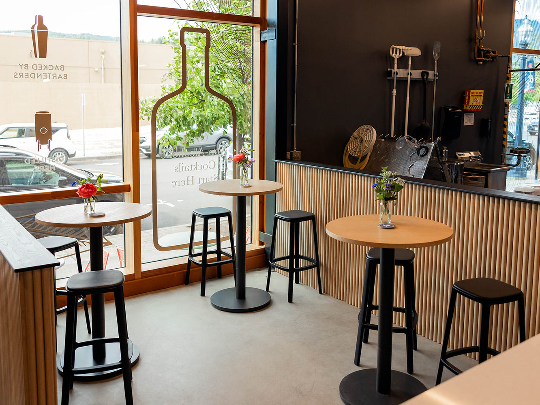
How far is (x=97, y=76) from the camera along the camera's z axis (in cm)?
411

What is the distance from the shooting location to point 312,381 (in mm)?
2982

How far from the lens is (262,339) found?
3.51m

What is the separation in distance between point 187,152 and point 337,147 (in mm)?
1515

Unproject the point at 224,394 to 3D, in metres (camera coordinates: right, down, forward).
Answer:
(-0.25, 1.06, 2.84)

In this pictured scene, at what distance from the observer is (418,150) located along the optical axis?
476 centimetres

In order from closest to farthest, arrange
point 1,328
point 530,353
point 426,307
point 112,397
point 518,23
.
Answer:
1. point 530,353
2. point 1,328
3. point 112,397
4. point 426,307
5. point 518,23

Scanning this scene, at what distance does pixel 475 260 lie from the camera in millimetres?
3171

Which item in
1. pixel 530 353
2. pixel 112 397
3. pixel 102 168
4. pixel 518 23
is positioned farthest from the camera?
pixel 518 23

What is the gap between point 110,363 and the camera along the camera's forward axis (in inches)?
121

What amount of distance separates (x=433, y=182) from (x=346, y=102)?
202cm

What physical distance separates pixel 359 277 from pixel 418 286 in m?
0.55

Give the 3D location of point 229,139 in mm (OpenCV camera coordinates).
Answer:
(-384, -603, 4923)

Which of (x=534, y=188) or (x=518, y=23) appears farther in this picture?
(x=518, y=23)

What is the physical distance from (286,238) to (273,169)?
66 cm

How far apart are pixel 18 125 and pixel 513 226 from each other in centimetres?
344

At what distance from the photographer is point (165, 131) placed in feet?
14.8

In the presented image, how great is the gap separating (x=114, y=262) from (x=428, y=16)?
4264 millimetres

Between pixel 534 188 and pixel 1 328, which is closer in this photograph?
pixel 1 328

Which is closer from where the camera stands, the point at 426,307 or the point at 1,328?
the point at 1,328

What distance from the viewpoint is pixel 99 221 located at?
9.65 ft

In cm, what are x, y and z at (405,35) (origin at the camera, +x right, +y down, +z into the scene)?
(147, -181, 557)

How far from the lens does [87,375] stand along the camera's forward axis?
3.02 m
